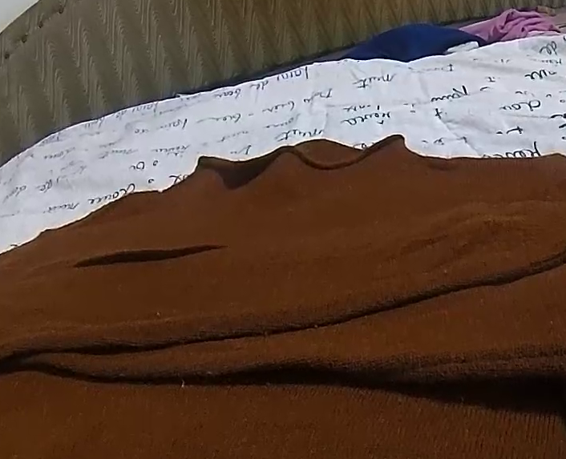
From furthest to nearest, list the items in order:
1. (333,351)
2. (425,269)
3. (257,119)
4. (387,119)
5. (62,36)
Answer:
(62,36)
(257,119)
(387,119)
(425,269)
(333,351)

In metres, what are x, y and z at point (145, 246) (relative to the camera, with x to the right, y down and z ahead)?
(-0.084, 0.008, 0.358)

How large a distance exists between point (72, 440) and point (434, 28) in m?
1.112

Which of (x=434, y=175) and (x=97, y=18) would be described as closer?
(x=434, y=175)

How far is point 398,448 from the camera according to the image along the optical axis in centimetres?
15.5

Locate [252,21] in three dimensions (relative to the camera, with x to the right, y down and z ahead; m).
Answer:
(-0.085, -0.491, 1.349)

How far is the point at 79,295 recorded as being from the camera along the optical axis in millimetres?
300

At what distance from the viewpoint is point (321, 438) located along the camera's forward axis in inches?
6.59

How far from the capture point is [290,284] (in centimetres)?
25.0

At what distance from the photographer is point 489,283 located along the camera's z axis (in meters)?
0.215

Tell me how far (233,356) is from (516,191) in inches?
6.91

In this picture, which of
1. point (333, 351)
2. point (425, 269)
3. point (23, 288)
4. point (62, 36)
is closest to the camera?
point (333, 351)

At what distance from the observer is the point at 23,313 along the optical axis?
0.295 m

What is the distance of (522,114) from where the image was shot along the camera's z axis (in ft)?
1.407

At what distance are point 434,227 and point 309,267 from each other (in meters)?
0.058

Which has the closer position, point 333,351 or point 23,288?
point 333,351

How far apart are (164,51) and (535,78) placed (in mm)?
895

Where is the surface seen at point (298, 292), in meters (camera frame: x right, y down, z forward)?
(0.006, 0.026, 0.242)

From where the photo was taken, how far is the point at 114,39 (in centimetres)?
119.4

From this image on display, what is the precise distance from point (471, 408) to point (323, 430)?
45mm

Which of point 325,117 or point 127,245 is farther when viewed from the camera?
point 325,117

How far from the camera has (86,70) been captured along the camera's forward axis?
1.177m

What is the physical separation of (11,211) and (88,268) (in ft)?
0.817
